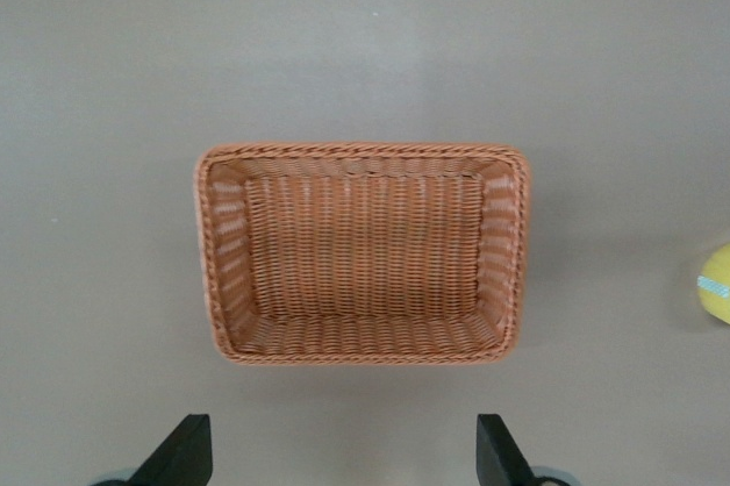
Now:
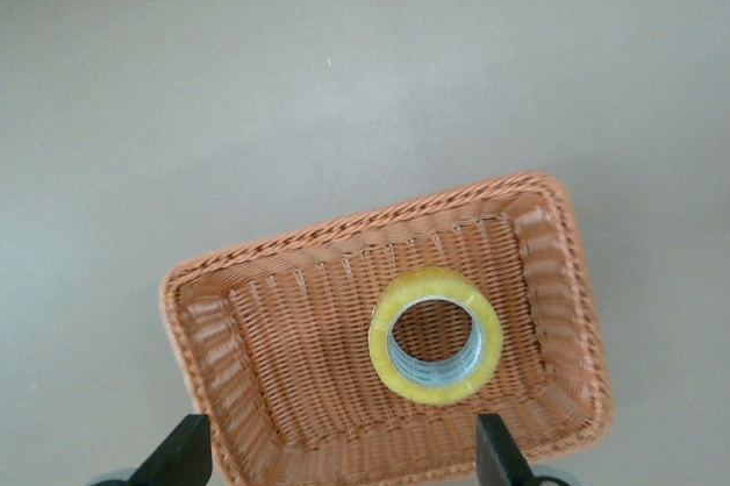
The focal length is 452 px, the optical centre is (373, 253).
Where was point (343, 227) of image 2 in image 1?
[357, 150]
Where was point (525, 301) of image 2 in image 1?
[476, 247]
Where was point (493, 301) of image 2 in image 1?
[452, 241]
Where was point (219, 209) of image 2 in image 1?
[253, 110]
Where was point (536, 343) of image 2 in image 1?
[475, 281]
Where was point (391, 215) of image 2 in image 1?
[395, 151]
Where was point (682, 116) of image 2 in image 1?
[629, 136]
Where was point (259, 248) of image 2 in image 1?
[287, 149]
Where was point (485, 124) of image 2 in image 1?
[483, 101]
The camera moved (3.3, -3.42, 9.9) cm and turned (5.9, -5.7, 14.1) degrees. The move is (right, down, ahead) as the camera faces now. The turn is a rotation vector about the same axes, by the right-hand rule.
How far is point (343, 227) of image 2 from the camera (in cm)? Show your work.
Same point in image 1: (357, 150)
Lens distortion: small
With the camera's turn undone = (357, 150) rotated by (-5.9, 5.7, -14.1) degrees = (383, 199)
Shift in x = 383 - 343 = 40 px
Pixels from centre = 383 - 373 = 10 px
Depth = (focal length · move right - pixels from centre · move ahead) / shift = (452 · 3.3 - 10 · 9.9) / 40 = (1491.6 - 99) / 40 = 1392.6 / 40 = 34.8 cm
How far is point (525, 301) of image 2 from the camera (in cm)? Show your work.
Same point in image 1: (476, 247)
Lens distortion: small
With the camera's turn undone = (476, 247) rotated by (-5.9, 5.7, -14.1) degrees = (525, 262)
Shift in y = 262 - 301 = -39 px
Pixels from centre = 262 - 253 = 9 px
Depth = (focal length · move down - pixels from centre · move ahead) / shift = (452 · (-3.42) - 9 · 9.9) / (-39) = (-1545.84 - 89.1) / (-39) = -1634.94 / (-39) = 41.9 cm
